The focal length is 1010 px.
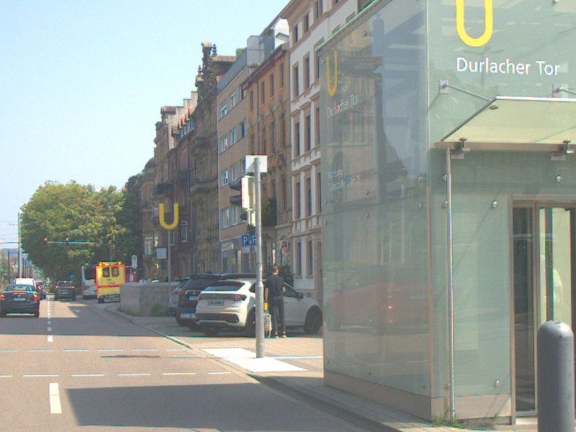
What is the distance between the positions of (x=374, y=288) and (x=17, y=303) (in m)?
33.9

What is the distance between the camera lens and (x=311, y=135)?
5809 cm

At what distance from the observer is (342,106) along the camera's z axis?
1230 centimetres

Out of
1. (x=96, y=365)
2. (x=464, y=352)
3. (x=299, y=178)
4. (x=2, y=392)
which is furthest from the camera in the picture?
(x=299, y=178)

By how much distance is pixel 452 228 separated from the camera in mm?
9628

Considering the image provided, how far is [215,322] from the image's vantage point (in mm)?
26175

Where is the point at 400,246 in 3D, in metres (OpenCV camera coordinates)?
(1.17, 0.31, 10.52)

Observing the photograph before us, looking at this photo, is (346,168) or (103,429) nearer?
(103,429)

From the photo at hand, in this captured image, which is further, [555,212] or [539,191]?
[555,212]

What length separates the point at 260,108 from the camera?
237ft

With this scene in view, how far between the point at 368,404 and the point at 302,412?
736mm

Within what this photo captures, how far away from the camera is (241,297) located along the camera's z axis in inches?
1025

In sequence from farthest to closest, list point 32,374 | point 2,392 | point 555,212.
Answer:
point 32,374 → point 2,392 → point 555,212

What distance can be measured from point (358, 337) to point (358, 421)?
1594 mm

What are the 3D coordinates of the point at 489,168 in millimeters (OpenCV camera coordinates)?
(1969, -445, 9955)

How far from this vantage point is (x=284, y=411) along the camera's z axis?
11.3 metres

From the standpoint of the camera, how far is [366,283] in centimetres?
1148

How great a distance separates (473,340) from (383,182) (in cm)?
215

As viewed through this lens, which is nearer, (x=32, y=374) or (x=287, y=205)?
(x=32, y=374)

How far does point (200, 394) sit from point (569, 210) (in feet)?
17.0

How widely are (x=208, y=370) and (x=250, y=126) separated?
192 ft

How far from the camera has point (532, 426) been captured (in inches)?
381

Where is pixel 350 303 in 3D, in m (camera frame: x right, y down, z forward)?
(0.74, 0.99, 12.01)
